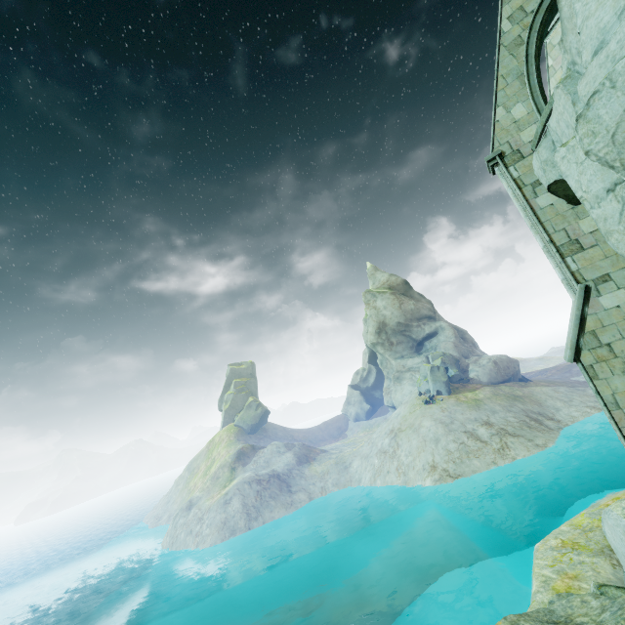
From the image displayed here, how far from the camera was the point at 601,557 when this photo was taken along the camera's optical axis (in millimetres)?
13469

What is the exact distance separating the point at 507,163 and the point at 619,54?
6.99 m

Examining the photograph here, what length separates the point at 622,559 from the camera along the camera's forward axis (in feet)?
26.4

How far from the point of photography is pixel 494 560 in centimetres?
1775

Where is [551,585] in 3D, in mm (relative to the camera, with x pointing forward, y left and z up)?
(12906, -9861, -11273)

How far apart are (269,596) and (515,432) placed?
27508 millimetres

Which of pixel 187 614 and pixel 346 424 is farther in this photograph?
pixel 346 424

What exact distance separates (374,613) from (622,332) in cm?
2562

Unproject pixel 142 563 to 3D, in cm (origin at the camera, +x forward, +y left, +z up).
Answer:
(4684, 2554, -3769)

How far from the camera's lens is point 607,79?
3.49m

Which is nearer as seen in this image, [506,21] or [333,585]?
[506,21]

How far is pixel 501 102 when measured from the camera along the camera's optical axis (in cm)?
997

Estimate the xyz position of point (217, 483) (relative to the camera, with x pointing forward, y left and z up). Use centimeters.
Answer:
(4366, 1330, -2394)

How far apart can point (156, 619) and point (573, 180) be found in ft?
136

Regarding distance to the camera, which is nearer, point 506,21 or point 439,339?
point 506,21

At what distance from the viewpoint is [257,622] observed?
82.7ft

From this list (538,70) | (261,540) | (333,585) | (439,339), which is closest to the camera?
(538,70)

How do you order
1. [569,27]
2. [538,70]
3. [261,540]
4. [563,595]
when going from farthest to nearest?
[261,540] → [538,70] → [563,595] → [569,27]

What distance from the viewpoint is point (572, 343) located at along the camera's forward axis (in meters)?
8.57

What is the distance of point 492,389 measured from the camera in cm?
3934

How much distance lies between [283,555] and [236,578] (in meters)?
4.60

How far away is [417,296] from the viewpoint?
57438 millimetres

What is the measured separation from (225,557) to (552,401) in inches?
1597
